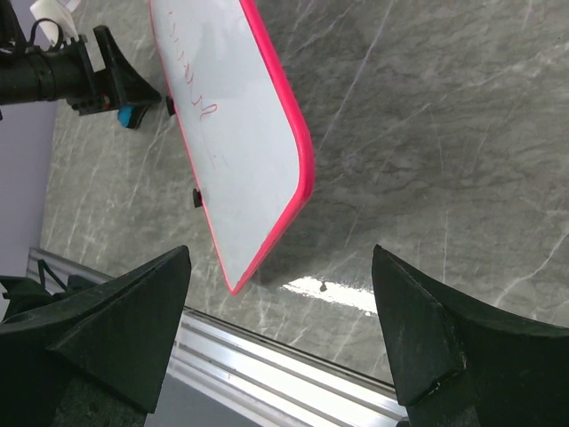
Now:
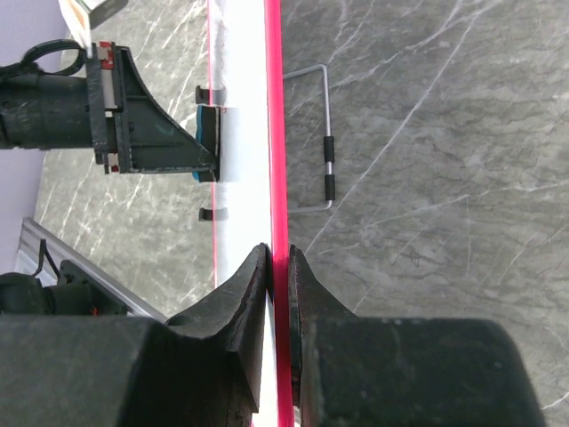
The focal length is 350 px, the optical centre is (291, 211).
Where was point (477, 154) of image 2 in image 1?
[431, 67]
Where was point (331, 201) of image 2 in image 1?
hidden
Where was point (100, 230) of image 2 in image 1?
[104, 237]
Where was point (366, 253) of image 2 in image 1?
[351, 181]
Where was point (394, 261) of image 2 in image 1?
[376, 180]
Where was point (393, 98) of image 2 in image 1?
[352, 43]
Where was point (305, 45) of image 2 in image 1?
[272, 22]
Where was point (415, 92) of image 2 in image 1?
[370, 32]
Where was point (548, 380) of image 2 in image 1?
[532, 245]
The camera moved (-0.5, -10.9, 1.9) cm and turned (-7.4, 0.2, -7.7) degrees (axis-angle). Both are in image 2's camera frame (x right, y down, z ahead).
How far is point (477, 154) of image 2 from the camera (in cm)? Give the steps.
Same point in image 1: (431, 67)
Lens distortion: small
Corrected for the turn = (431, 67) rotated by (7.4, -0.2, 7.7) degrees = (460, 33)
Parallax in y = 33 - 154 = -121 px
Pixels from centre = 33 - 211 = -178 px
Depth = (focal length * move down - pixels from centre * move ahead) / parallax = (350 * (-10.9) - (-178) * 1.9) / (-121) = (-3815 - (-338.2)) / (-121) = -3476.8 / (-121) = 28.7 cm
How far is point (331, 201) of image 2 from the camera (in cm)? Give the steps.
Same point in image 1: hidden, so can't triangulate
Depth: about 35.6 cm
